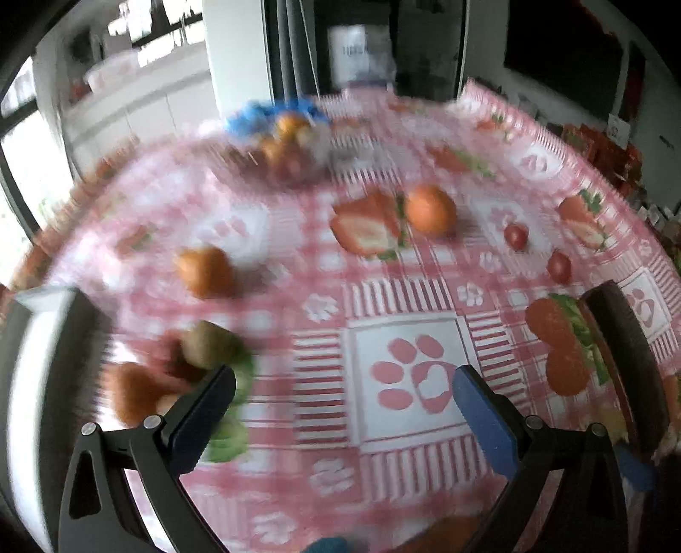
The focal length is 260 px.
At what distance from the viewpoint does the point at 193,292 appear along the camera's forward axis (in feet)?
0.46

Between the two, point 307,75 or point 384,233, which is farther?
point 307,75

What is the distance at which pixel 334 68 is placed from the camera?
2.862 ft

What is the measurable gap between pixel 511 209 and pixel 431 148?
5.51 inches

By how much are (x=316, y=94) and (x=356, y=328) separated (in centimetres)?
118.5

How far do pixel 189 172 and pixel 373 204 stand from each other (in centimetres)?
25.8

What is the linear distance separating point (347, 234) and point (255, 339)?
0.328 feet

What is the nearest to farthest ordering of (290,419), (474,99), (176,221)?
(290,419) → (176,221) → (474,99)

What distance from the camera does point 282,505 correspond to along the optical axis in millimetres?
89

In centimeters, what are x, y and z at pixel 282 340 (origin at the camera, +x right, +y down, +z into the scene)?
(-3.4, 2.8, 14.2)

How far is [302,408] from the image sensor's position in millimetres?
119

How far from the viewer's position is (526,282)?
0.16m

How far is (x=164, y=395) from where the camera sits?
0.343 feet

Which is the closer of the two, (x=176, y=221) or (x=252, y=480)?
(x=252, y=480)

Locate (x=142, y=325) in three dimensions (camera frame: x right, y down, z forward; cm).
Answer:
(-14.4, 2.5, 14.7)

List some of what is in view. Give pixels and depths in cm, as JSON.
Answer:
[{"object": "small tangerine", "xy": [206, 269], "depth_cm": 13.9}, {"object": "small yellow-brown fruit", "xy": [208, 344], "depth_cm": 11.9}]

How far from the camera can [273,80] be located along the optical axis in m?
0.85

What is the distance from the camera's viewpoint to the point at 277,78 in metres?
0.85
